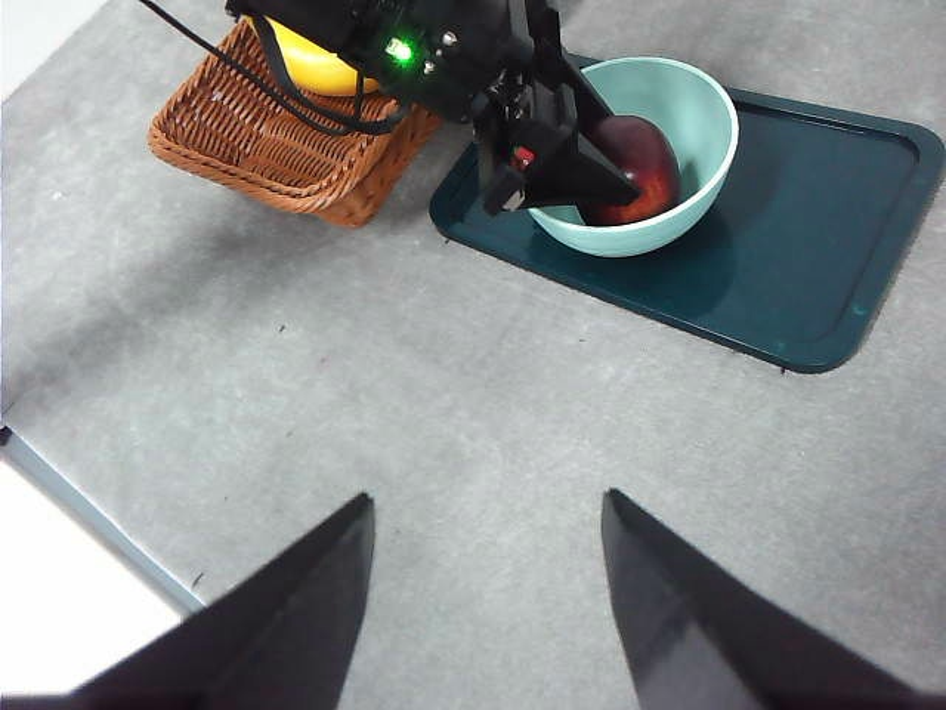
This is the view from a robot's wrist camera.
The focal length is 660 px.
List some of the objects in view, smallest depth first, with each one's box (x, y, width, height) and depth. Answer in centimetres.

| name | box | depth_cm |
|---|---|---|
| dark teal tray | [430, 90, 515, 283] | 36.3 |
| light green bowl | [529, 58, 210, 199] | 36.6 |
| yellow fruit | [266, 18, 112, 78] | 47.8 |
| brown wicker basket | [148, 22, 292, 204] | 49.7 |

